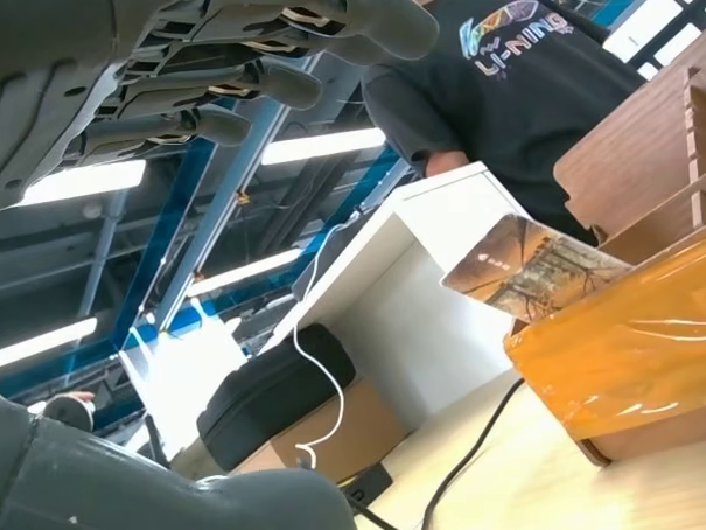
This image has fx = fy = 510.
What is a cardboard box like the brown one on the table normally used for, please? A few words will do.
Storing or shipping items

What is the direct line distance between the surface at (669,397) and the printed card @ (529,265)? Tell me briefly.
Estimated: 3.0 in.

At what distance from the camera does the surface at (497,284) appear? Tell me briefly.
Roughly 8.6 in from the viewpoint.

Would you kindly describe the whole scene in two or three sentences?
The tilted view shows a pale wooden tabletop with a white open-sided unit, a black case on a cardboard box, some cables, and a wooden holder with orange wrapping and a picture card. A person in a dark printed T-shirt stands behind the table, and dark robotic fingers reach in from the upper left. Bright strip lights and blue beams can be seen on the ceiling above.

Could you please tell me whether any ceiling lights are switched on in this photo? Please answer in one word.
Yes

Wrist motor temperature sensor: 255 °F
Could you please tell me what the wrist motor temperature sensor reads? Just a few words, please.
255 °F

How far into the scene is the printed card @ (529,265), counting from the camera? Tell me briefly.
It's about 8.3 in away.

